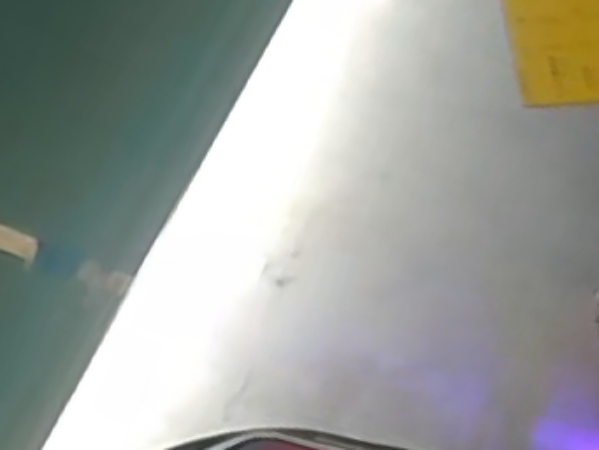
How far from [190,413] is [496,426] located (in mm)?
129

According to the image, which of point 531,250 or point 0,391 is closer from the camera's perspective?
point 531,250

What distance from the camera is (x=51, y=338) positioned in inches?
22.55

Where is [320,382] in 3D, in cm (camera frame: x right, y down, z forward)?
(1.0, 6.7, 43.7)

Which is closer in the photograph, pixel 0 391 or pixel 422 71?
pixel 422 71

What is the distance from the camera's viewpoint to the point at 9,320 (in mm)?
572

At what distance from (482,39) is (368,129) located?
0.078 metres

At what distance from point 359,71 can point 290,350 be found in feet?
0.471

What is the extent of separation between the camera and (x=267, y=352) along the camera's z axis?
441 mm

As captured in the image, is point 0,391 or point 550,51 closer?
point 550,51

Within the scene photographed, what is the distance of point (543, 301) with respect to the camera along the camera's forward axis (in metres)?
0.438

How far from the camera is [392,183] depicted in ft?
1.520

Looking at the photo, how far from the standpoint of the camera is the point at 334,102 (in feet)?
1.584

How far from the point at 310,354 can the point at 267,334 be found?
20mm

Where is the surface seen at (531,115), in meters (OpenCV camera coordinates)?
(0.114, -0.054, 0.470)

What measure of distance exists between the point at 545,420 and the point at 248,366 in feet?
0.426

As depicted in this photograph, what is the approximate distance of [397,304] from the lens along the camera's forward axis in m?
0.447

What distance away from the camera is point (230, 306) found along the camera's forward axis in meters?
0.445

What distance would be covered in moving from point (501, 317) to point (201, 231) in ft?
0.464

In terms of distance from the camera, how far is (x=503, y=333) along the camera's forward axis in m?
0.438

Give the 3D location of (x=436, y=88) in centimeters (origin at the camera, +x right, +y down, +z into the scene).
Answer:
(6.8, -6.8, 48.1)
